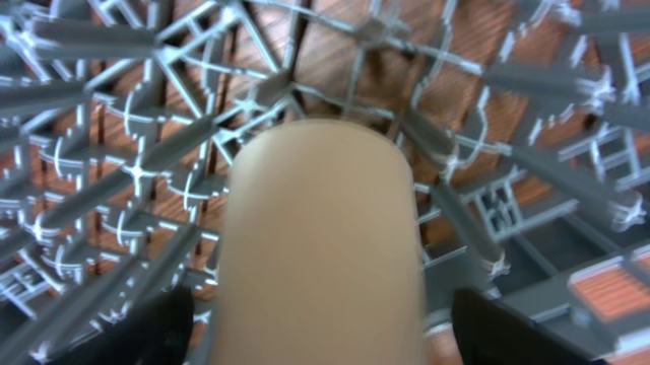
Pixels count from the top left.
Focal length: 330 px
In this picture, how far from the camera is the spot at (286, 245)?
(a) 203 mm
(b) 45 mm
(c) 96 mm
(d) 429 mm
(c) 96 mm
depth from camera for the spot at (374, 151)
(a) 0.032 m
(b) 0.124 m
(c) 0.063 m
(b) 0.124 m
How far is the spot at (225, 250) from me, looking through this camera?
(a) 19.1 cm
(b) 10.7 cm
(b) 10.7 cm
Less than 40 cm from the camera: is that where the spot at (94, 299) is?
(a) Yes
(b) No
(a) Yes
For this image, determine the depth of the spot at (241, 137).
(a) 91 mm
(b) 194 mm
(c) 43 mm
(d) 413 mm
(b) 194 mm
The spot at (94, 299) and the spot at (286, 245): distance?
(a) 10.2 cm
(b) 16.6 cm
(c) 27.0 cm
(b) 16.6 cm
